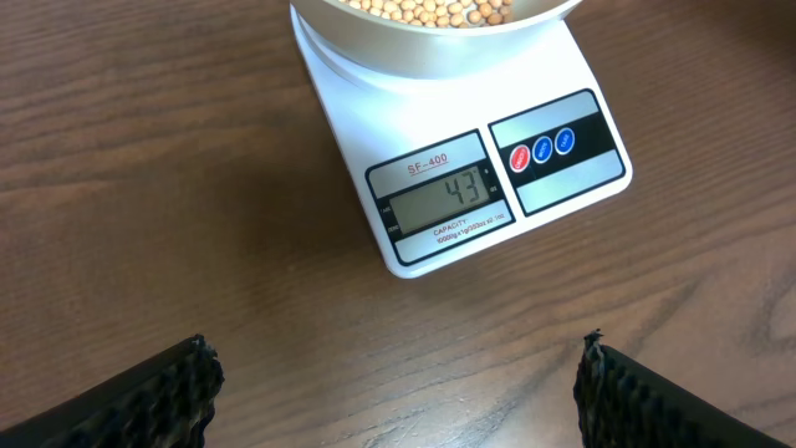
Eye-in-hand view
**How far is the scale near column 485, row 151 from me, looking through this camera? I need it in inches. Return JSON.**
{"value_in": 8.7}

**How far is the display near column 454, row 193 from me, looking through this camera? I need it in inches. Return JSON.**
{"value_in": 8.5}

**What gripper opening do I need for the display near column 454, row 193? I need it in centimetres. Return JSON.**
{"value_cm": 2.0}

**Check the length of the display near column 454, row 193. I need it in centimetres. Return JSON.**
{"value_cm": 5.1}

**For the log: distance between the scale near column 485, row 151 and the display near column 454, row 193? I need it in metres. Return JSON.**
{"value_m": 0.030}

